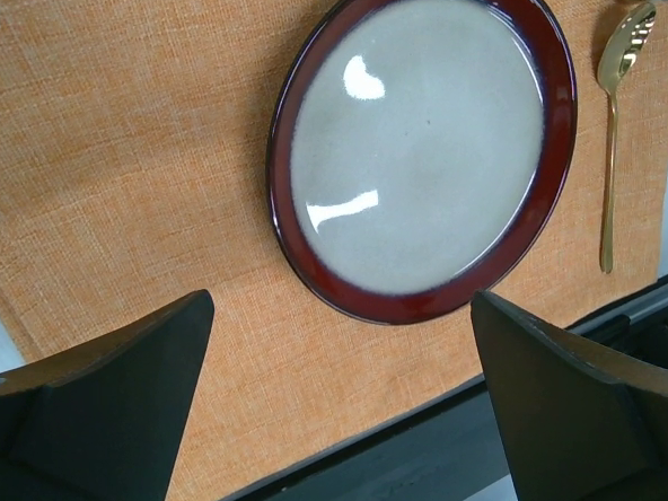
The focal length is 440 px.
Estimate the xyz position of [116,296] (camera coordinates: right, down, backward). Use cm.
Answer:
(-10.6, 2.2, -21.8)

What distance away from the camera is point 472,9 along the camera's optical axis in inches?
8.92

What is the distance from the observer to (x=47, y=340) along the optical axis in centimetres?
20.7

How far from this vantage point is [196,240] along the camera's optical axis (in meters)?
0.227

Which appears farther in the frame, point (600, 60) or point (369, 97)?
point (600, 60)

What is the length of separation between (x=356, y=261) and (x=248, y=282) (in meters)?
0.062

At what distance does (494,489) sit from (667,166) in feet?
1.134

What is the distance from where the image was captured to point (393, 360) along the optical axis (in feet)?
1.011

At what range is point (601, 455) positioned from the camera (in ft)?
0.242

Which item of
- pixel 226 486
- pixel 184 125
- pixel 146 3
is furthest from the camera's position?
pixel 226 486

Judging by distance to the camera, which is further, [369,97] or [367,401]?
[367,401]

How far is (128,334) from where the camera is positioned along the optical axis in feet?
0.338

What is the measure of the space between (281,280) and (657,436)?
209 millimetres

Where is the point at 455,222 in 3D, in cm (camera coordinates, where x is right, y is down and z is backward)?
(7.7, -1.7, -27.7)

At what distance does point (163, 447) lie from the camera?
0.113 m

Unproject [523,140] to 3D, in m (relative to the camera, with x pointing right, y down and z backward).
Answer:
(0.119, -0.069, -0.274)

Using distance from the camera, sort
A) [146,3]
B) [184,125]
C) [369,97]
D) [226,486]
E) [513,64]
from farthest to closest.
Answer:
[226,486], [513,64], [369,97], [184,125], [146,3]

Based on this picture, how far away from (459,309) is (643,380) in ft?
0.736

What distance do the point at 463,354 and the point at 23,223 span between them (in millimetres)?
281

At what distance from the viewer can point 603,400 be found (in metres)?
0.073

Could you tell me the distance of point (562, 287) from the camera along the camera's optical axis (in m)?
0.351

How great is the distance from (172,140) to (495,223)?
20.4 cm

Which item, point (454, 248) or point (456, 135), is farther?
point (454, 248)
